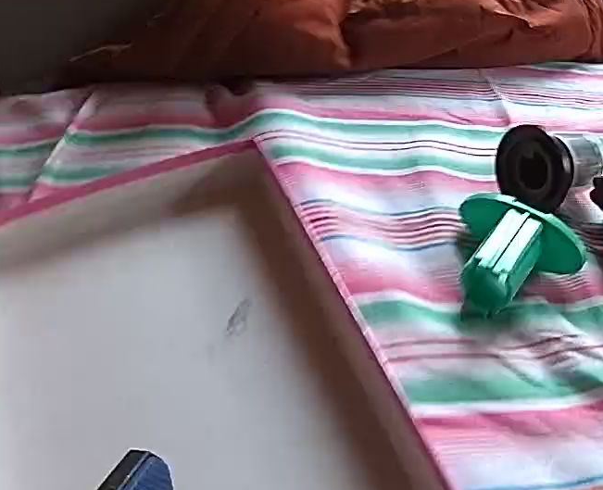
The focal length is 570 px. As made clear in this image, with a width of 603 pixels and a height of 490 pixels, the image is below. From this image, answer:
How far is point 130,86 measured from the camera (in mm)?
477

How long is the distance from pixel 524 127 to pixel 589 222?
3.11 inches

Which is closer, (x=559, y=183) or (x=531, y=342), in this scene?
(x=531, y=342)

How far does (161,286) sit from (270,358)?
79 millimetres

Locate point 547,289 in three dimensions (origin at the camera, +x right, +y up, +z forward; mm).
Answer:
(137, -24, 295)

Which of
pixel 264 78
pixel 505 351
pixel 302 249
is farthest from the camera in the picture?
pixel 264 78

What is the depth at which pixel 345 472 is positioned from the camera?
0.220m

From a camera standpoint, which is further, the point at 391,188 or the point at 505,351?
the point at 391,188

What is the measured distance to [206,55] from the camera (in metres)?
0.446

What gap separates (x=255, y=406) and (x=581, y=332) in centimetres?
17.2

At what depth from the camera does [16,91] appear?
98.0 cm

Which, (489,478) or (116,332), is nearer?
(489,478)

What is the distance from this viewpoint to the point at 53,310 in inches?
11.60

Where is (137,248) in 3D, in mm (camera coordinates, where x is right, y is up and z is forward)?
(-97, -1, 326)

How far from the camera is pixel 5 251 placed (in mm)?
323

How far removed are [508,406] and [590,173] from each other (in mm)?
174

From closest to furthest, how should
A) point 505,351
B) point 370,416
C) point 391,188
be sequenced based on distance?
1. point 370,416
2. point 505,351
3. point 391,188

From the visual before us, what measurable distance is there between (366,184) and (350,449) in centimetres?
18.6

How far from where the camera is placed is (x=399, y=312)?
27.5 cm

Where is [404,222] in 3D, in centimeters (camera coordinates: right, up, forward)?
(6.1, 1.3, 33.5)

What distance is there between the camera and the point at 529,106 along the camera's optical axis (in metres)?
0.444

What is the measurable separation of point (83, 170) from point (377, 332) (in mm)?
249

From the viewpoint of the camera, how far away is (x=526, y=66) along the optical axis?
497 mm
